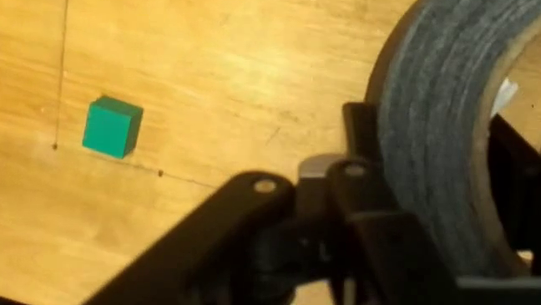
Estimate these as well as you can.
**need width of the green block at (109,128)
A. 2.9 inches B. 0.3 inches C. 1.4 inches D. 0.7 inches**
C. 1.4 inches

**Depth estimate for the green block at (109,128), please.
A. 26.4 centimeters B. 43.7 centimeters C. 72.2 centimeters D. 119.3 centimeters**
B. 43.7 centimeters

